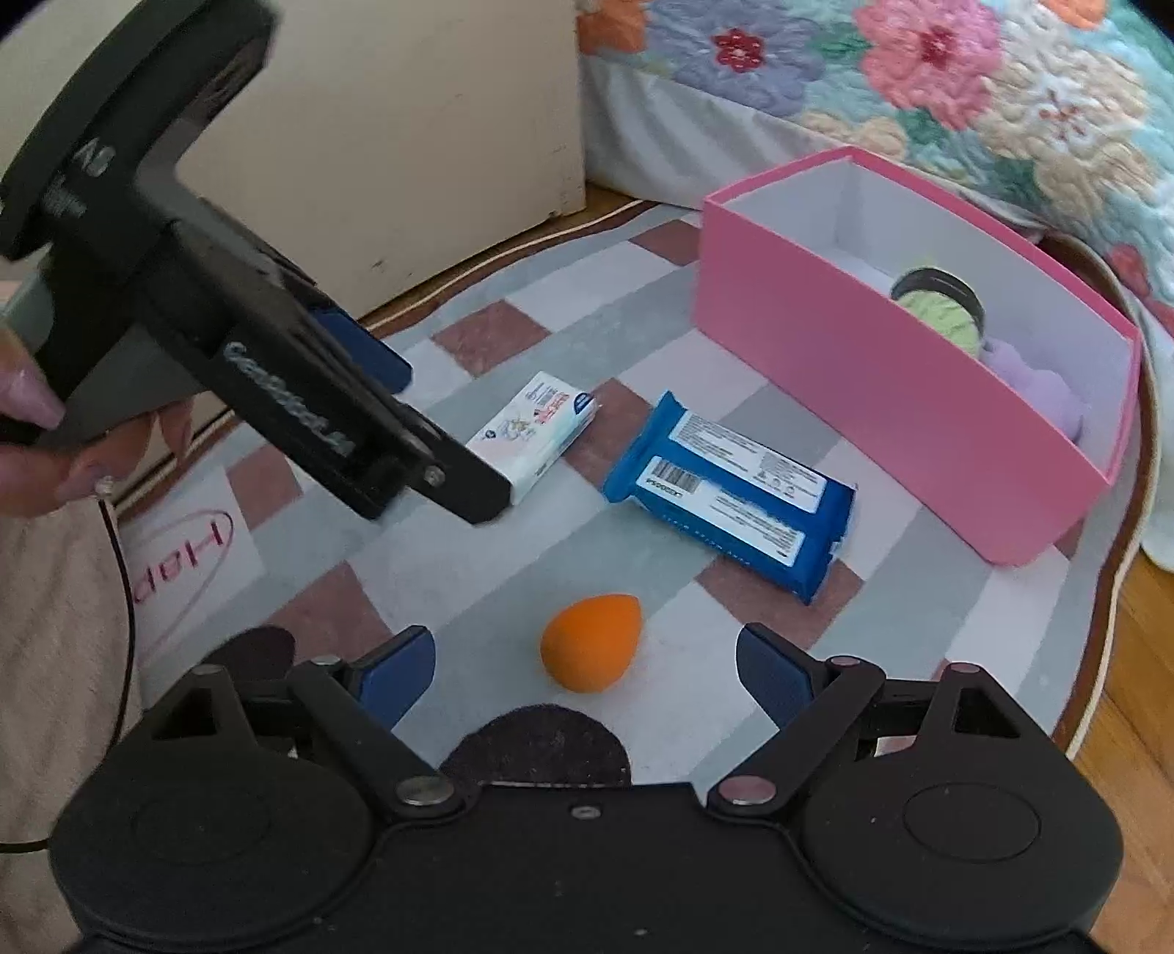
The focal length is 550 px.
* **depth to the pink box:** 24.4cm.
* **approx. length of the blue packet at (x=776, y=514):** 12.6cm.
* **the blue packet at (x=776, y=514) depth estimate:** 27.1cm.
